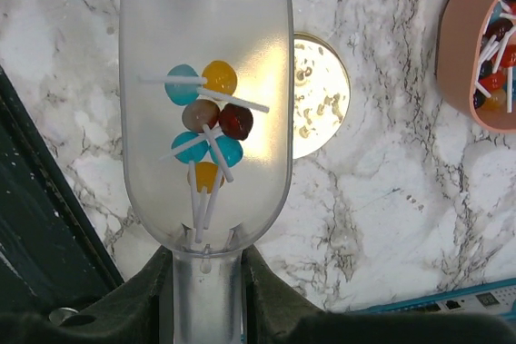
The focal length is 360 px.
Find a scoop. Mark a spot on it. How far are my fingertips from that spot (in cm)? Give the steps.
Where the fingertips would meet: at (214, 248), depth ≈ 14.9 cm
Scoop: at (190, 25), depth ≈ 10.5 cm
Ahead = object depth − fingertip depth = 10.5 − 14.9 = -4.4 cm
Right of the fingertips ≈ -0.5 cm
Down from the fingertips ≈ -7.2 cm
Straight-line distance = √(ahead² + right² + down²) = √((-4.4)² + (-0.5)² + (-7.2)²) = 8.5 cm
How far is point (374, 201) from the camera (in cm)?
30.3
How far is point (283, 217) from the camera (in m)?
0.303
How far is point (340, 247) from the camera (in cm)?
33.0
